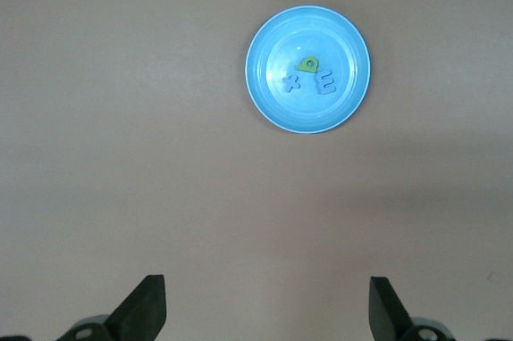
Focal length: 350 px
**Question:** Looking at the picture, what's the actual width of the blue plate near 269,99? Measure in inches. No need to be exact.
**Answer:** Approximately 8 inches.

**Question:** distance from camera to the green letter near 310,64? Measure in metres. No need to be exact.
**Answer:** Approximately 0.56 metres.

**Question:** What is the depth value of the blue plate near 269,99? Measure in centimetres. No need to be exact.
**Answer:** Approximately 57 centimetres.

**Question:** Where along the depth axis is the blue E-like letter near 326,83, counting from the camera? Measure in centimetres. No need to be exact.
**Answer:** Approximately 57 centimetres.

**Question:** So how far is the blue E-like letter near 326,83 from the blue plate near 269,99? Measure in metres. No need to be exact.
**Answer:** Approximately 0.10 metres.

